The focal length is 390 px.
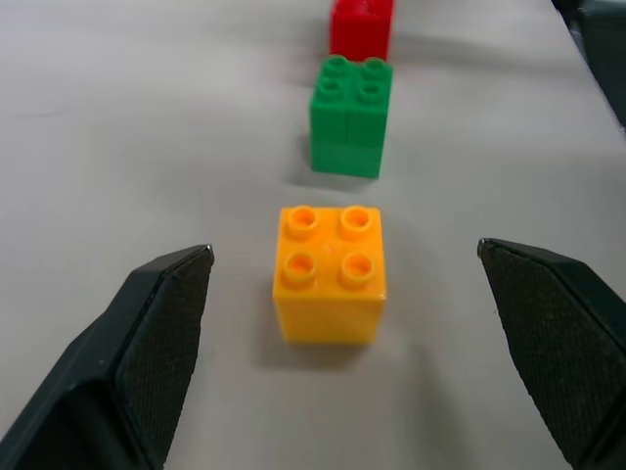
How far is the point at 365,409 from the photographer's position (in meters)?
0.114

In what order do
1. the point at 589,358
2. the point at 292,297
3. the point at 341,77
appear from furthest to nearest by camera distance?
1. the point at 341,77
2. the point at 292,297
3. the point at 589,358

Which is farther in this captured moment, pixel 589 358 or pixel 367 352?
pixel 367 352

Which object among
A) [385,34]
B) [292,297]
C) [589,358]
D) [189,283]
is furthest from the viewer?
[385,34]

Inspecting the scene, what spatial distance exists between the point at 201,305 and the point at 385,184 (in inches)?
4.17

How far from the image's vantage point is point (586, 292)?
0.219 feet

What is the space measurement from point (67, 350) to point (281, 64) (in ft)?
0.659

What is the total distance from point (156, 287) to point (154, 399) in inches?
0.76

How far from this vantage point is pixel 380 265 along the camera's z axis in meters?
0.106

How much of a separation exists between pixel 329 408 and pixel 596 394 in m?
0.072

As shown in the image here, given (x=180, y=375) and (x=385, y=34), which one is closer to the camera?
(x=180, y=375)

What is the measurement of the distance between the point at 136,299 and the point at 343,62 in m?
0.131

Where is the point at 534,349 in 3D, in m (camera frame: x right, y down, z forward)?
(0.045, 0.023, 0.077)

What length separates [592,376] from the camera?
62mm

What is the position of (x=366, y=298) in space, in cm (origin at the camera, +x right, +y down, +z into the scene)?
(1.4, 1.7, 10.3)

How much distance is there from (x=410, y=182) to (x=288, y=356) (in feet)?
0.309

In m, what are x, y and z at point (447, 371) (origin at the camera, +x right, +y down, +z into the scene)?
(0.041, 0.042, 0.118)

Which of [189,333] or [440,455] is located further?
[440,455]

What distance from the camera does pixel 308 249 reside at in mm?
111

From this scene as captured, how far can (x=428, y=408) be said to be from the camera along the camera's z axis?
0.112 m

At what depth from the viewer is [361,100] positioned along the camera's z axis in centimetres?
14.9

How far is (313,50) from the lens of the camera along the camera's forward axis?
0.229 metres

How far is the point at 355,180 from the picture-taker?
0.571 ft
